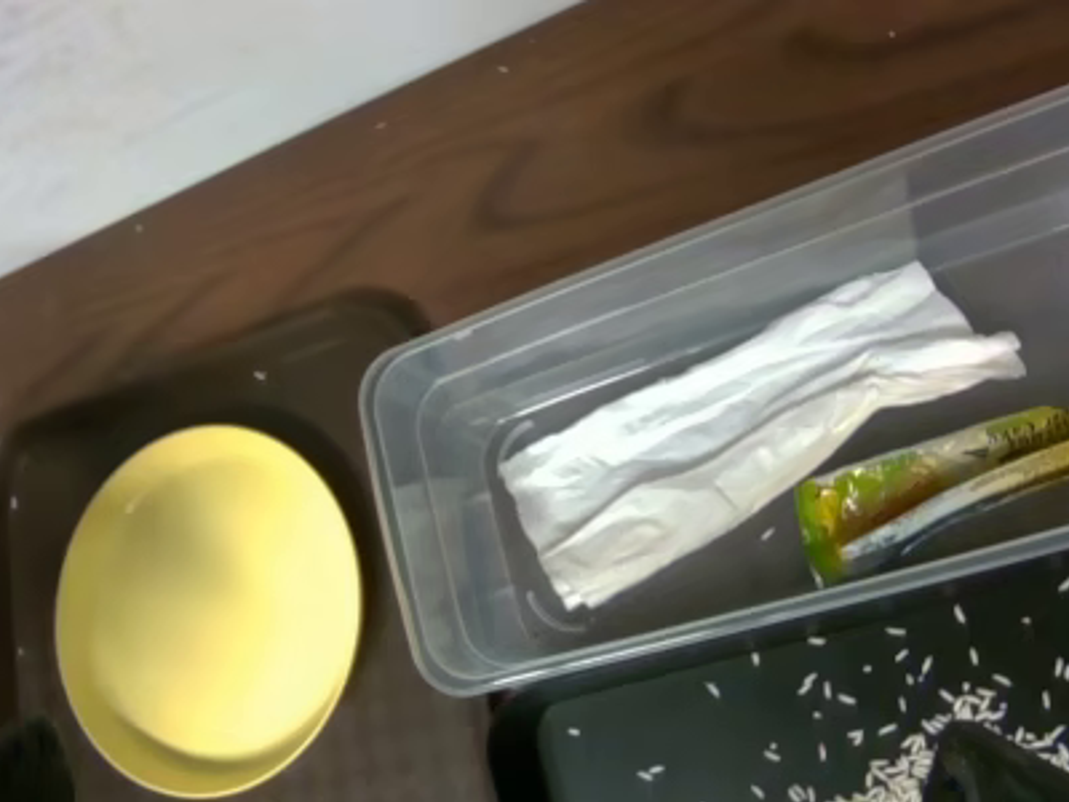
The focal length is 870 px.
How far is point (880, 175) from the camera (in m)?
0.313
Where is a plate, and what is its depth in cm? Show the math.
Location: (212, 592)
Edge pixels: (208, 426), (208, 795)
Span in the image = 795 - 426 = 369 px
Actual span: about 18.8 cm
Depth = focal length * actual span / span in the image = 870 * 18.8 / 369 = 44.3 cm
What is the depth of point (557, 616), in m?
0.386
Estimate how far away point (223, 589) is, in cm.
45.5
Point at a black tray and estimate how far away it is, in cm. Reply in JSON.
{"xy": [621, 720], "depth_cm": 37.8}
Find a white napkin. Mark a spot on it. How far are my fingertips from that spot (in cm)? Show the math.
Where the fingertips would meet: at (484, 795), depth: about 9.5 cm
White napkin: at (634, 485), depth: about 37.5 cm
Ahead = object depth - fingertip depth = 37.5 - 9.5 = 28.0 cm
Right of the fingertips: about 6.4 cm
Down from the fingertips: about -3.1 cm
Straight-line distance = sqrt(ahead^2 + right^2 + down^2) = sqrt(28.0^2 + 6.4^2 + (-3.1)^2) = 28.9 cm
